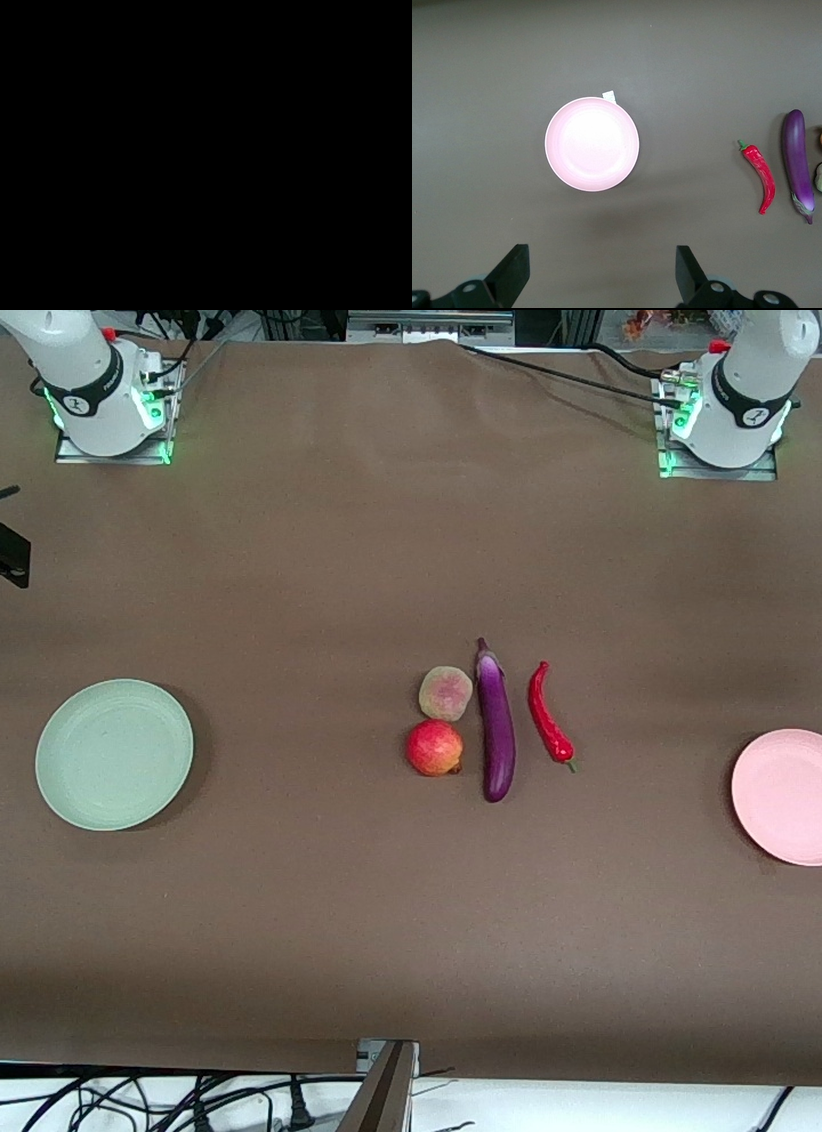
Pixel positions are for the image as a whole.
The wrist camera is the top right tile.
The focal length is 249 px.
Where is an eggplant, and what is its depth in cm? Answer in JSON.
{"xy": [798, 164], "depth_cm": 51.4}
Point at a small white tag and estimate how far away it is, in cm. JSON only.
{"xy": [609, 96], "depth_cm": 53.4}
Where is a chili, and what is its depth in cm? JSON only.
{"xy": [767, 182], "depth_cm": 53.2}
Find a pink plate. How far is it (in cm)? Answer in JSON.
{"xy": [592, 143], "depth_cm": 53.9}
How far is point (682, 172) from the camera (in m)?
0.549
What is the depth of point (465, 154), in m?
0.552
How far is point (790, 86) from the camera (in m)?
0.524
